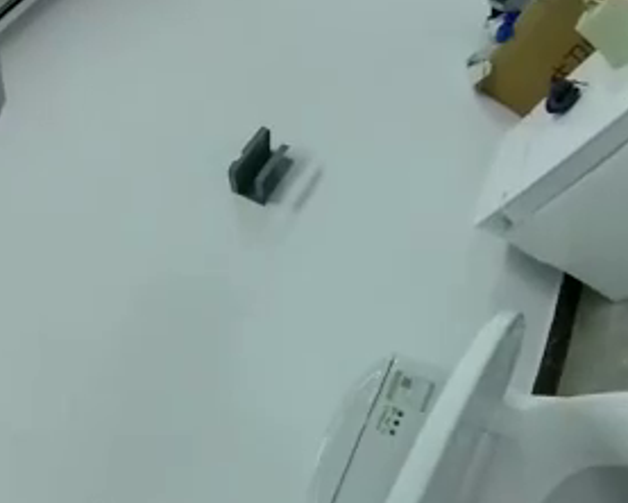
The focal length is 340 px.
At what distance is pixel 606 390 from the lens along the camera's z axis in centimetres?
64.6

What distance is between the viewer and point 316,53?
1227 millimetres

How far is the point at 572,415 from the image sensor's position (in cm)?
28.7

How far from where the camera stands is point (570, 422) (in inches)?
11.34

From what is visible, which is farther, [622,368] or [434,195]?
[434,195]

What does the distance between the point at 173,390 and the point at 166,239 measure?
15.30 inches

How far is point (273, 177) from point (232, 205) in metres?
0.137

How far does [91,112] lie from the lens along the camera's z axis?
1.055 meters

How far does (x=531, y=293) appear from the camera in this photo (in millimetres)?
949

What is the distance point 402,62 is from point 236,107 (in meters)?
0.636

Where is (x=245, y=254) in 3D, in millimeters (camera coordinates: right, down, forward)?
(-175, 6, 909)

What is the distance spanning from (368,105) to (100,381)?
1119 mm

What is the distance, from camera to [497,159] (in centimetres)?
96.1

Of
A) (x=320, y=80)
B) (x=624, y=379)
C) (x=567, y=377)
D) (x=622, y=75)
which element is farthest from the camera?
(x=320, y=80)

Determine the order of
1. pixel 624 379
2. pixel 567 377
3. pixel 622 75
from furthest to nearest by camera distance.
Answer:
pixel 567 377 > pixel 624 379 > pixel 622 75

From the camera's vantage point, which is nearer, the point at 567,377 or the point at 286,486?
the point at 286,486

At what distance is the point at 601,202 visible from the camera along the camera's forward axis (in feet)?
1.895

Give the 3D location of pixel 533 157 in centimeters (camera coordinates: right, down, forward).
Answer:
(48.8, -24.3, 71.1)

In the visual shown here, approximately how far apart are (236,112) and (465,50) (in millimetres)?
995

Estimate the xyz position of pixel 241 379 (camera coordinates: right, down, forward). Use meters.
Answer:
(-0.182, 0.297, 0.785)

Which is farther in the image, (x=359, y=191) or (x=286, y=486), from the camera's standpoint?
(x=359, y=191)

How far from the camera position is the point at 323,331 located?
845mm

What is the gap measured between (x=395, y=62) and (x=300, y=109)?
45.1cm
